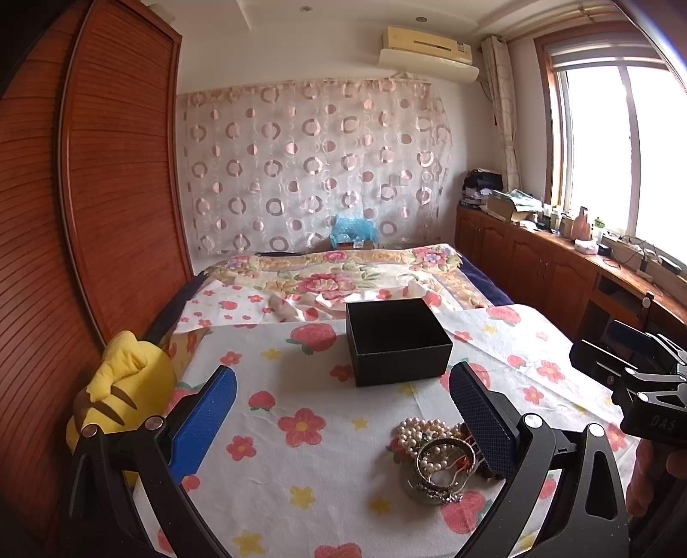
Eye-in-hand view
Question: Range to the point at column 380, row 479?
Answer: roughly 0.21 m

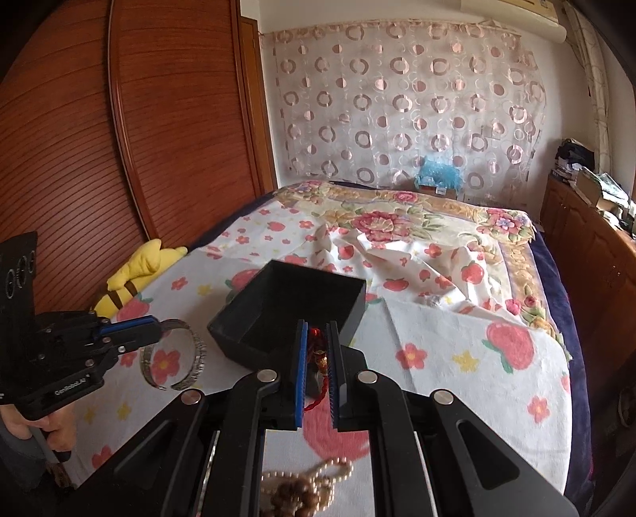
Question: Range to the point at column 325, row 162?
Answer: roughly 2.04 m

